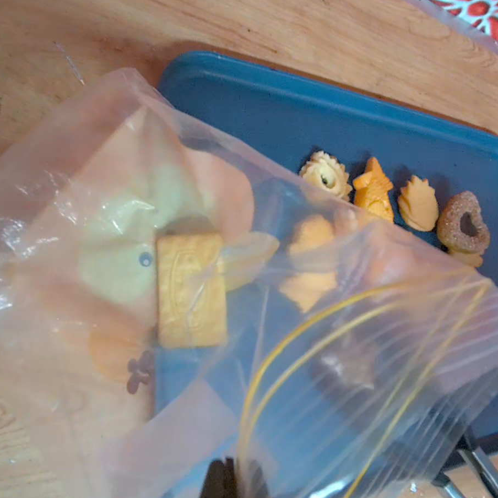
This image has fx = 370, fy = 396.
Compared with the rectangular yellow cookie, the blue tray at [293, 116] sits to the right in the photo.
For the rectangular yellow cookie versus the blue tray at [293, 116] in the camera frame, the vertical direction is down.
